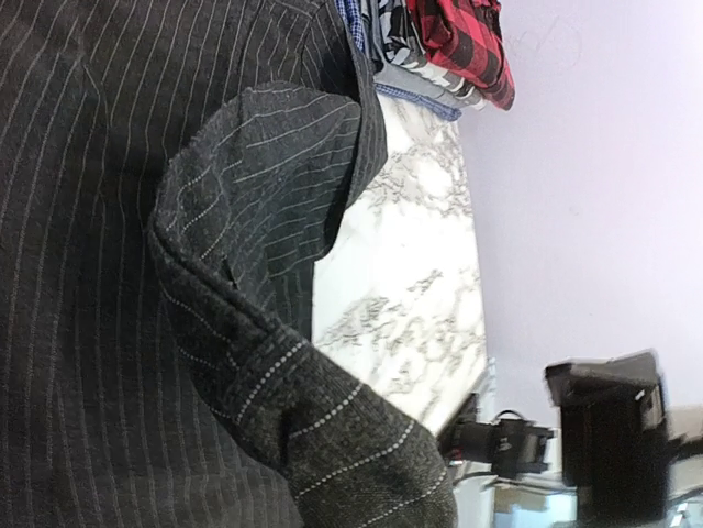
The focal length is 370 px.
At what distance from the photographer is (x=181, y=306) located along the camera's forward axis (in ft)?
0.349

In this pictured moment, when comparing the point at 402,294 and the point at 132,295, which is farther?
the point at 402,294

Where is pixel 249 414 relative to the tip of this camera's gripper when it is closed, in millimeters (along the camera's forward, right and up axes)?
(2, -31, 14)

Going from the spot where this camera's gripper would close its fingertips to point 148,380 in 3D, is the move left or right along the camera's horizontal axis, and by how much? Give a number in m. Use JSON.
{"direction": "left", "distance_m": 0.114}

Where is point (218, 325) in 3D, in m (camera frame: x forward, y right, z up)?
(0.101, -0.040, -0.015)

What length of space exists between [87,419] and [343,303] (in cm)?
22.3

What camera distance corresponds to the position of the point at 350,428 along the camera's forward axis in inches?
3.58

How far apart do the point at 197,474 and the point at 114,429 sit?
6.2cm

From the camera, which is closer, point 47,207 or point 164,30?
point 47,207

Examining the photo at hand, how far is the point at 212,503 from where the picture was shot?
0.638ft

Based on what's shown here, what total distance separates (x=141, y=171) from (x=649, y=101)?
685mm

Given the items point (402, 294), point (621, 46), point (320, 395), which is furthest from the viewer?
point (621, 46)

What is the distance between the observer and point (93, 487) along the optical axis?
0.137 m

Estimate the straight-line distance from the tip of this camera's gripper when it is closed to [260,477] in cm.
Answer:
17.8

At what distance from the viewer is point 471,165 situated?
0.640 metres

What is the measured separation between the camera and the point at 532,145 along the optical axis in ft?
1.878

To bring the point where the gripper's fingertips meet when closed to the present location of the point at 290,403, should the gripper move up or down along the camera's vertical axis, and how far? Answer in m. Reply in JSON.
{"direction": "up", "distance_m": 0.018}

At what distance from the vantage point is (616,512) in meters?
0.140

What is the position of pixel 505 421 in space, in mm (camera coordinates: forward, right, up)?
(461, 206, -210)

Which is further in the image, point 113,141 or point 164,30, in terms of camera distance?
point 164,30

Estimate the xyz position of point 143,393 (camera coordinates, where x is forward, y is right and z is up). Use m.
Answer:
(0.169, -0.115, -0.065)

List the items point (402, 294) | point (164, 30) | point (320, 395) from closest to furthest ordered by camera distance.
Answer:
point (320, 395) < point (164, 30) < point (402, 294)

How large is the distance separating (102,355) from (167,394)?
1.75 inches

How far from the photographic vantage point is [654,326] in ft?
1.623

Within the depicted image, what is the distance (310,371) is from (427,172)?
42.0 cm

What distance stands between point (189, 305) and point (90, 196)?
0.098 metres

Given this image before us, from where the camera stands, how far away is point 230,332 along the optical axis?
0.325ft
